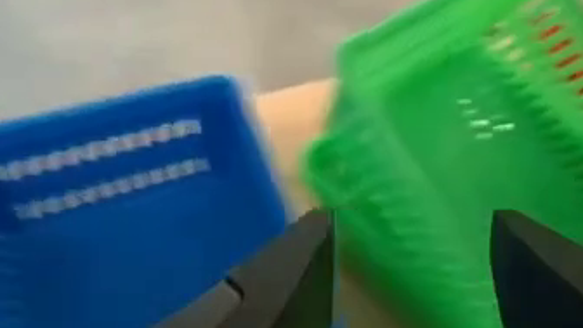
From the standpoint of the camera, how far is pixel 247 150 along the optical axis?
0.235 metres

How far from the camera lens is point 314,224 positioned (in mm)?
96

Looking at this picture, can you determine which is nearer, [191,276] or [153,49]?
[191,276]

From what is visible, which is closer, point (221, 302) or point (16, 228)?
point (221, 302)

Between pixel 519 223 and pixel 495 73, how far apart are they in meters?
0.192

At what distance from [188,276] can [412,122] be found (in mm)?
123

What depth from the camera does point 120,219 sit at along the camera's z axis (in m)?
0.263

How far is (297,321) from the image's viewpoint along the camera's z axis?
7.3 centimetres

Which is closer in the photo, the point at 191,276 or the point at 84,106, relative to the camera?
the point at 84,106

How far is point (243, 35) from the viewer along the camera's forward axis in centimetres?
168.3

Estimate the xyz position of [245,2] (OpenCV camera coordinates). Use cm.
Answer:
(-13.6, -50.0, 175.3)

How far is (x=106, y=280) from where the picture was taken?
252 millimetres

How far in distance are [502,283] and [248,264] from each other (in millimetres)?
44

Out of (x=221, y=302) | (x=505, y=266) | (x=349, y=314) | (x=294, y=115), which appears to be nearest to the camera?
(x=221, y=302)

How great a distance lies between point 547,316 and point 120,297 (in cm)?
20.5

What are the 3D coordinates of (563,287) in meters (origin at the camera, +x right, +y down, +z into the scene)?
(0.036, 0.017, 0.071)

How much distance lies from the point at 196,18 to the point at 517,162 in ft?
5.090

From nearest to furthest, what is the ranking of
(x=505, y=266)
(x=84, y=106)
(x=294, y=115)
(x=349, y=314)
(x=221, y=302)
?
(x=221, y=302) < (x=505, y=266) < (x=84, y=106) < (x=349, y=314) < (x=294, y=115)

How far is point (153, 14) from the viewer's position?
170.4 cm

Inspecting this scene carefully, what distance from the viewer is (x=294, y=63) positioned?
5.369 ft

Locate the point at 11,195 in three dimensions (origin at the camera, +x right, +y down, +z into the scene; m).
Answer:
(-0.109, 0.012, 0.238)

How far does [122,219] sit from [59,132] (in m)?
0.055

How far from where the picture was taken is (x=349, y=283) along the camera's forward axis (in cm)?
25.5
